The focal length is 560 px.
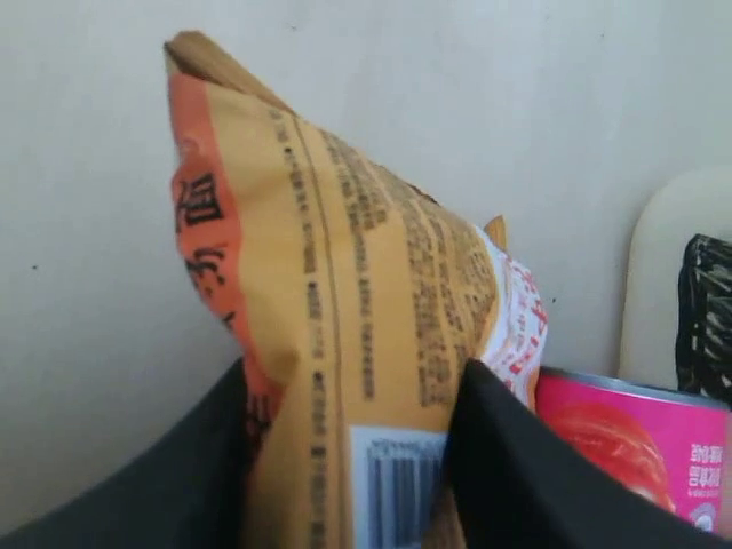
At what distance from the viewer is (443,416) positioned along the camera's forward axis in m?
0.086

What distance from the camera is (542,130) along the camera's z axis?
0.757ft

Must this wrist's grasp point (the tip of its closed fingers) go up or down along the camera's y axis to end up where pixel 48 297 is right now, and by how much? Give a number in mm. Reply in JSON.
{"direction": "up", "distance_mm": 20}

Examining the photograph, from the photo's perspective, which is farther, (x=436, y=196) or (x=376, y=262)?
(x=436, y=196)

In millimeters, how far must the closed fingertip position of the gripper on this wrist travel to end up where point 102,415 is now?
75

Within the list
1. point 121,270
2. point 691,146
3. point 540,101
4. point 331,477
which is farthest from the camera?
point 691,146

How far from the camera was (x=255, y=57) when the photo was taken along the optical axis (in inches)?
6.82

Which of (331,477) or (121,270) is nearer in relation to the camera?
(331,477)

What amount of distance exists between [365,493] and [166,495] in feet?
0.078

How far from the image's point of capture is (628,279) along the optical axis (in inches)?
9.68

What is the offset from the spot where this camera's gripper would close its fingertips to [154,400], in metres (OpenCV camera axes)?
(-0.057, 0.009, 0.036)

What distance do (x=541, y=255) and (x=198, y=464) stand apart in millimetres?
186

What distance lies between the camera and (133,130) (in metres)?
0.156

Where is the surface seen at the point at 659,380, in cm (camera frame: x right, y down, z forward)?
(11.4, 5.0, 22.0)

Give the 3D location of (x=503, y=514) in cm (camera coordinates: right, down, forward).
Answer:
(1.6, 3.1, 6.6)

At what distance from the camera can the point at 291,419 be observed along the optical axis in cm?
7.2

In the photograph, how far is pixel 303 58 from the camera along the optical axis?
181 millimetres

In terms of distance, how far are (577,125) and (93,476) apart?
21.6cm

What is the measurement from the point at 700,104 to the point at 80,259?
0.286 meters

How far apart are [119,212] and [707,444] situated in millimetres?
177

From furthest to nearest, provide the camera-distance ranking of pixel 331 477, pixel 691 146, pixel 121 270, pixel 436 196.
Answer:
pixel 691 146
pixel 436 196
pixel 121 270
pixel 331 477

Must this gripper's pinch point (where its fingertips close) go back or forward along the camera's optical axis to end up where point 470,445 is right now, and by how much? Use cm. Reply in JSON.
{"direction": "back", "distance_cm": 3.5}

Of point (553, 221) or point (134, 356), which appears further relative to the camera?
point (553, 221)

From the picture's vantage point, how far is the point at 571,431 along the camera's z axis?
0.161m

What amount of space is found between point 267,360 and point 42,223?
0.102 meters

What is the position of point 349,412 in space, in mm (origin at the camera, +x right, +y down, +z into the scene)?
(-2, 21, 73)

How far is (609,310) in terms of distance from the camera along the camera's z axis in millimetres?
247
